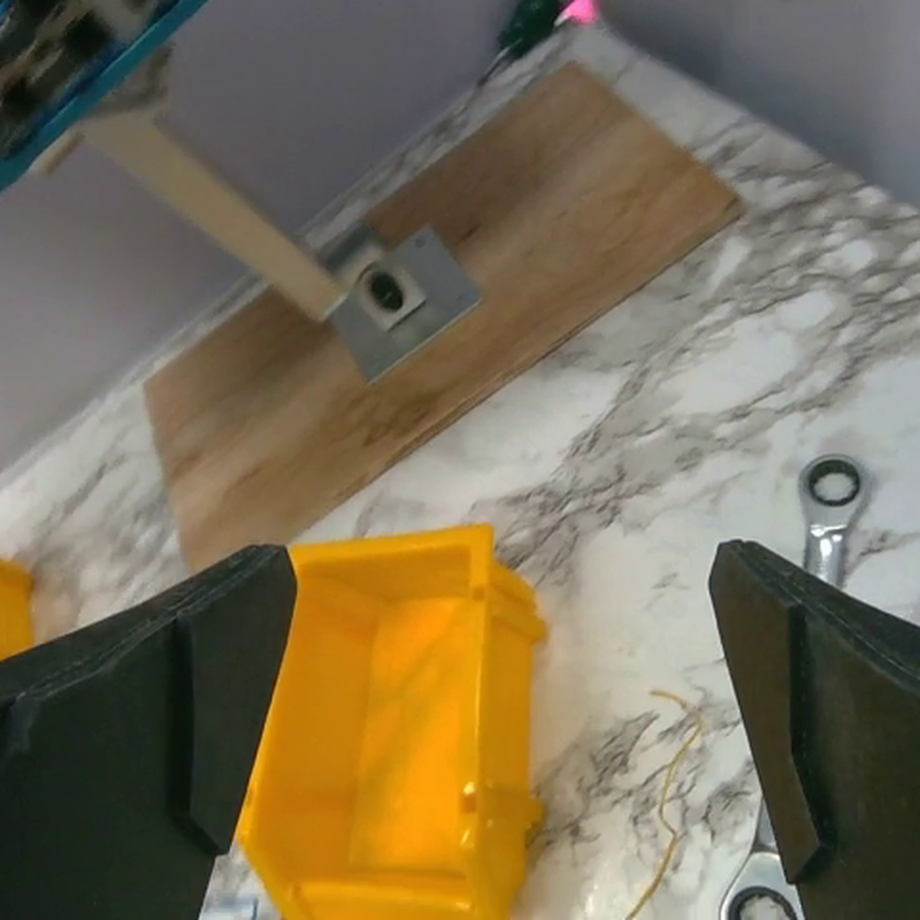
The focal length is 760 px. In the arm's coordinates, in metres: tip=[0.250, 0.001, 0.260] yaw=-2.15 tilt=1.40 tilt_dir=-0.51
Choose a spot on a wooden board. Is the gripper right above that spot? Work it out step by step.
Wooden board: pixel (570, 200)
Going straight down, the gripper lands at: (728, 746)
Offset right in the picture ~ -0.054 m
Offset up in the picture ~ 0.362 m
Picture right, in the arm's axes = (cos(yaw), sin(yaw)) = (cos(-2.15), sin(-2.15)) = (-0.547, -0.837)
Picture up, in the arm's axes = (-sin(yaw), cos(yaw)) = (0.837, -0.547)
Move = offset right * picture right + offset up * picture up = -0.054 * (-0.547, -0.837) + 0.362 * (0.837, -0.547) = (0.333, -0.153) m
New position = tip + move = (0.250, 0.001) + (0.333, -0.153) = (0.583, -0.152) m
Distance to move = sqrt(0.333**2 + (-0.153)**2) = 0.366 m
Lined up (within 0.02 m)? 0.366 >= 0.02, so no
